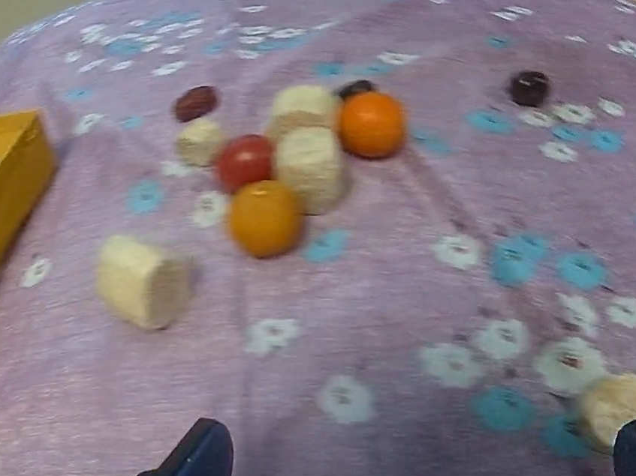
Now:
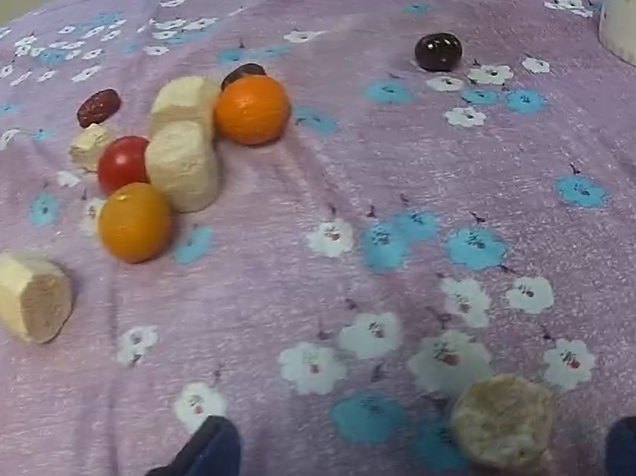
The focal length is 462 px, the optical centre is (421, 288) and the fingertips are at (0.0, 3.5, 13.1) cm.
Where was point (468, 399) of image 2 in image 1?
[598, 394]
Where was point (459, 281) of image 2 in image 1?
[570, 297]
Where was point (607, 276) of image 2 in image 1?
out of view
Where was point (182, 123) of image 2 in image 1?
[312, 129]
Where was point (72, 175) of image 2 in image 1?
[178, 166]
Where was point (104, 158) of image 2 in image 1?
[224, 153]
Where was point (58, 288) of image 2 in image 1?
[180, 276]
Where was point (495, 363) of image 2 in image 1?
[607, 367]
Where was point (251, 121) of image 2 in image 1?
[375, 135]
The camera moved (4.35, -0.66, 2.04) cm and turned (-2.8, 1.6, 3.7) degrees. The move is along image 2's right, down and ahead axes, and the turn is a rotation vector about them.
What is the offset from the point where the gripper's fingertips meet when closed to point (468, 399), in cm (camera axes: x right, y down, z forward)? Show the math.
Same point in image 1: (598, 394)
Lens distortion: too large to triangulate
Depth by eye: about 12.8 cm
Right of the camera = (x - centre x) * depth / focal length = (468 - 421) * 12.8 / 462 = 1.3 cm
Down from the camera = (y - centre y) * depth / focal length = (399 - 288) * 12.8 / 462 = 3.1 cm
From the fingertips = (right, down, depth) - fingertips = (1.3, 3.1, 12.8) - (0.0, 3.5, 13.1) = (1.3, -0.4, -0.3) cm
Would closing now pinch that exact spot? yes
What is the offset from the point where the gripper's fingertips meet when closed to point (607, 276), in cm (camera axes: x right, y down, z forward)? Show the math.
Same point in image 1: out of view, so can't triangulate
Depth by eye: about 17.3 cm
Right of the camera: about 7.4 cm
Down from the camera: about -0.5 cm
From the fingertips = (right, down, depth) - fingertips = (7.4, -0.5, 17.3) - (0.0, 3.5, 13.1) = (7.4, -4.0, 4.2) cm
Would closing now pinch that exact spot? no
